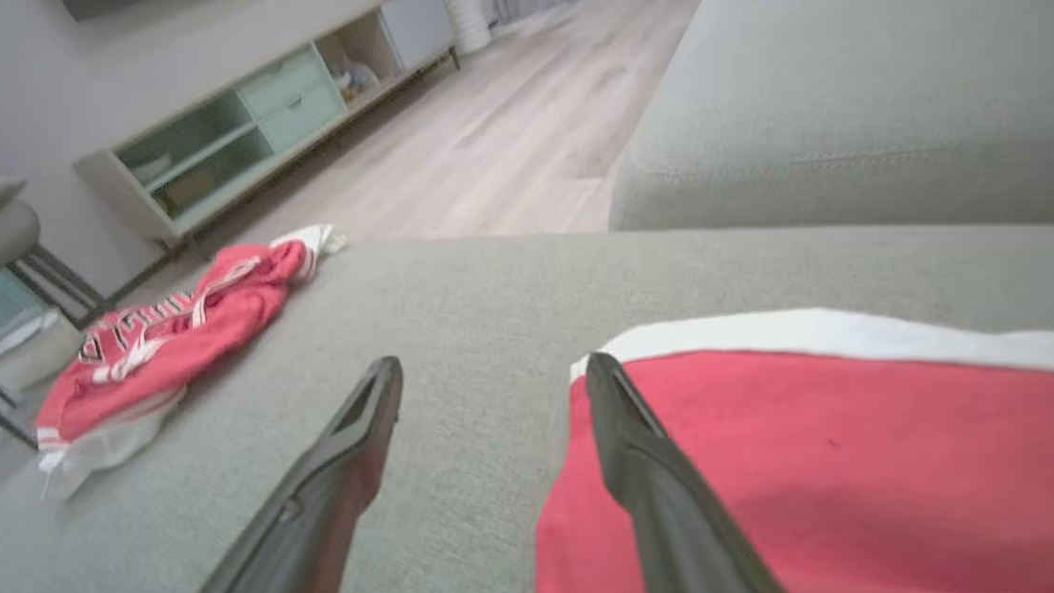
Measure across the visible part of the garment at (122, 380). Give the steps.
Real size ≈ 25.6 cm
Edge pixels: (40, 462), (260, 245)
Size in the image = √((260 - 40)² + (462 - 245)²) = 309 px
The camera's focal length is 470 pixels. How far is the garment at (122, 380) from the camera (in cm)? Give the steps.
Distance from the camera = focal length × real size / size in the image = 470 × 25.6 / 309 = 38.9 cm
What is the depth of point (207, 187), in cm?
202.9
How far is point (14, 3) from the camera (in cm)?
150.5
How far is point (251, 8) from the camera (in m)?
2.14
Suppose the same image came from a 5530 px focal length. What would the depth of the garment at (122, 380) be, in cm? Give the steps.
Distance from the camera = focal length × real size / size in the image = 5530 × 25.6 / 309 = 458.1 cm
